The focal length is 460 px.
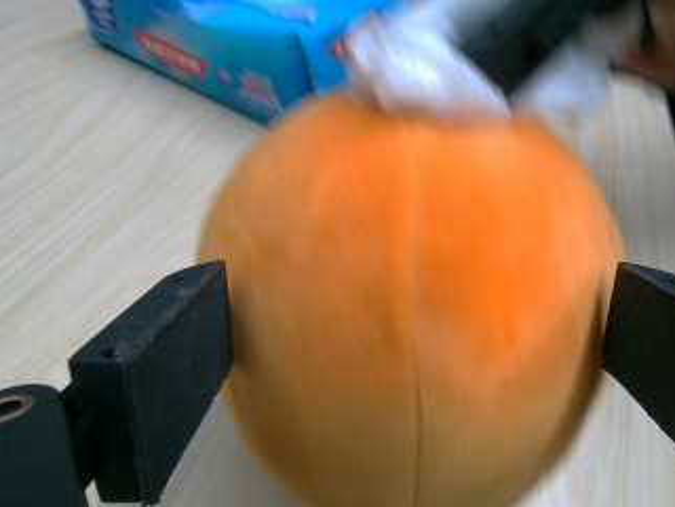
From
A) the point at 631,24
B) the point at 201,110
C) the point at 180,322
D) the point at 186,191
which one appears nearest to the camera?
the point at 180,322

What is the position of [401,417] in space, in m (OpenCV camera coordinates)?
(0.011, 0.027, 0.075)

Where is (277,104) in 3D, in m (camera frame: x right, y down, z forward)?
(-0.033, -0.083, 0.260)

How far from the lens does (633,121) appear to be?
0.319 metres

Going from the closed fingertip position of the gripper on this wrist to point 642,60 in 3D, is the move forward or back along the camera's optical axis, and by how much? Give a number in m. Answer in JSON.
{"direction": "forward", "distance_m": 0.048}

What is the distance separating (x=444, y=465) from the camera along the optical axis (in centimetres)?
7.7

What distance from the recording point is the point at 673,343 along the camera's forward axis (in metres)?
0.072

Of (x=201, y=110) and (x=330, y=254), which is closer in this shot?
(x=330, y=254)

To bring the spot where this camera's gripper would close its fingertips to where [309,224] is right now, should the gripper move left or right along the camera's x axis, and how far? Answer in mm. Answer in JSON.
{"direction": "left", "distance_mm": 25}

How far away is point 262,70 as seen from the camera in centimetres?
25.1

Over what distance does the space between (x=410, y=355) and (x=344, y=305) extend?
16mm

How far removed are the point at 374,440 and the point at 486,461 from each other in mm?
20

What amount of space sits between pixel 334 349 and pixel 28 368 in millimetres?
141

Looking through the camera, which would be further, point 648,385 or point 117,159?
point 117,159

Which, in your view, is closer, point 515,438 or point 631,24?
point 515,438

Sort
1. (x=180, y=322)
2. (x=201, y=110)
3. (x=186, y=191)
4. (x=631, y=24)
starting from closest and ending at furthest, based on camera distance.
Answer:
(x=180, y=322) < (x=631, y=24) < (x=186, y=191) < (x=201, y=110)

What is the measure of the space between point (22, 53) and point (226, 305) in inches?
13.01

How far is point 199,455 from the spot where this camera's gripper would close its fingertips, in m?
0.096

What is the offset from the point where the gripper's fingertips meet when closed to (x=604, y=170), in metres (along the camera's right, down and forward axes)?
(0.149, -0.060, 0.163)

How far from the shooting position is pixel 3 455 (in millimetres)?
52

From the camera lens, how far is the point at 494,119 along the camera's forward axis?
0.343 ft

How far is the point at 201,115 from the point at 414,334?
0.802 feet

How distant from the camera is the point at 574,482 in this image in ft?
0.488

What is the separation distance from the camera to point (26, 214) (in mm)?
223

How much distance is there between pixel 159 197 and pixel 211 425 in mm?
124

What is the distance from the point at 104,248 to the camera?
0.211m

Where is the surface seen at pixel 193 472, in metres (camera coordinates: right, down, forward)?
(-0.046, 0.070, 0.150)
